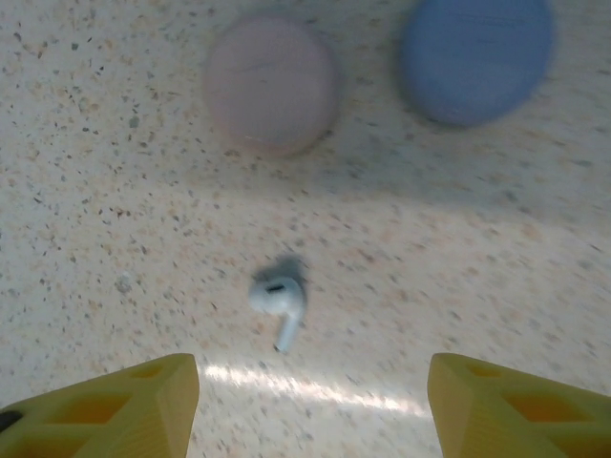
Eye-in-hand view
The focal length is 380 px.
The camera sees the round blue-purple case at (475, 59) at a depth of 11.9 cm.
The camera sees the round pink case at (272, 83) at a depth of 12.7 cm.
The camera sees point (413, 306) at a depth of 15.4 cm.
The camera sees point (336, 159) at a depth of 14.8 cm.
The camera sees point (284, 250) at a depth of 15.6 cm.
